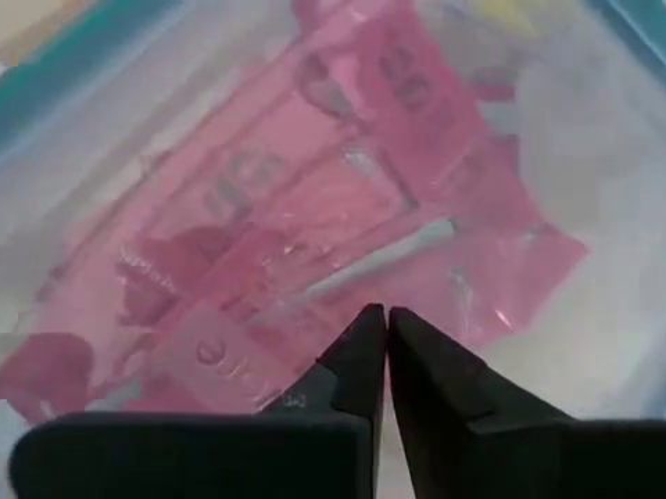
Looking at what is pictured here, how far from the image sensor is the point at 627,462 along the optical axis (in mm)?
34

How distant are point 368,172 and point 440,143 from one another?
3.2 centimetres

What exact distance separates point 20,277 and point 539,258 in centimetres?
18.6

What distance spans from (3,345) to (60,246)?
3.7cm

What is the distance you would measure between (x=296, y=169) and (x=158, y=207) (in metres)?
0.049

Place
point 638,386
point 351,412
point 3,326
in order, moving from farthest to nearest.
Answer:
point 638,386, point 3,326, point 351,412

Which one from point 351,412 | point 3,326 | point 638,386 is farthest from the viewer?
point 638,386

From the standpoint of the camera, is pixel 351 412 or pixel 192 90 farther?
pixel 192 90

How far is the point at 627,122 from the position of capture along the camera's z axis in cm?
19.2

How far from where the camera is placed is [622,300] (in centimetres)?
18.7

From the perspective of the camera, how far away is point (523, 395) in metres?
0.065

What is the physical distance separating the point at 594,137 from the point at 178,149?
0.550 feet

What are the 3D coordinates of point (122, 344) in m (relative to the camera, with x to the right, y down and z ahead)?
(-0.069, 0.031, 0.146)

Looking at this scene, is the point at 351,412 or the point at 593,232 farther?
the point at 593,232

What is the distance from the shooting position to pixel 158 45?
154 millimetres

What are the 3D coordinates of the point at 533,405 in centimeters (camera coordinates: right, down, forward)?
(2.8, 2.2, 6.2)

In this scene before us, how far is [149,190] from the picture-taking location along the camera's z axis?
14.5 centimetres

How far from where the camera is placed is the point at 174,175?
150 mm

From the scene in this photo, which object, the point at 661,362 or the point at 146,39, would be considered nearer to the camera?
the point at 146,39

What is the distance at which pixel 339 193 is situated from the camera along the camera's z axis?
0.165 m

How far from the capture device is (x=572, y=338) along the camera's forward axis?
0.181 meters

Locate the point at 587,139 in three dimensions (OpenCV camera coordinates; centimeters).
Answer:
(10.7, -4.6, 18.8)

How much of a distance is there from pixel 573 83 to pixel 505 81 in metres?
0.031
